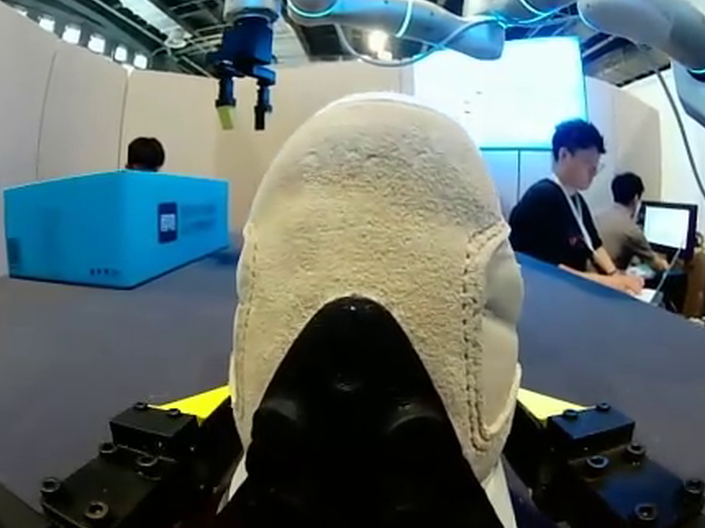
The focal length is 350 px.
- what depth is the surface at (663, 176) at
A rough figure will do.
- Close to 198 centimetres.
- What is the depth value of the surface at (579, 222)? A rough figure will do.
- Depth: 119 centimetres.
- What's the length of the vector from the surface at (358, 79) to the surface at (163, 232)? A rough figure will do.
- The distance is about 220 centimetres.
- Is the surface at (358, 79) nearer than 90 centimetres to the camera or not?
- No.
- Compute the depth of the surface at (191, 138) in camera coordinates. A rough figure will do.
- The depth is 246 centimetres.
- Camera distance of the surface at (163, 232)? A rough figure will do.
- 43 centimetres or so.
